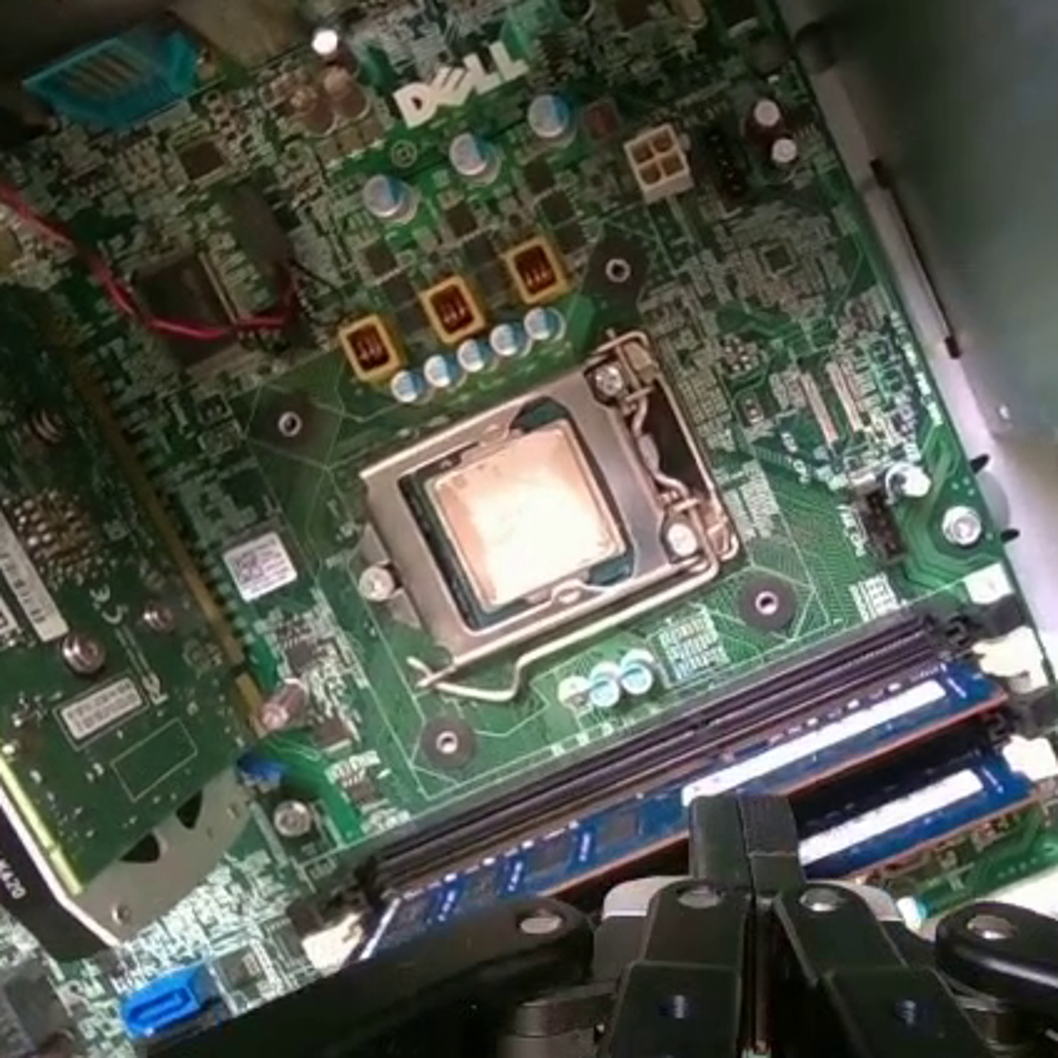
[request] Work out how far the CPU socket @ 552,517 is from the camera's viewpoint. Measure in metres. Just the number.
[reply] 0.201
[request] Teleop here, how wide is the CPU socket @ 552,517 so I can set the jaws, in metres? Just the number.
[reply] 0.069
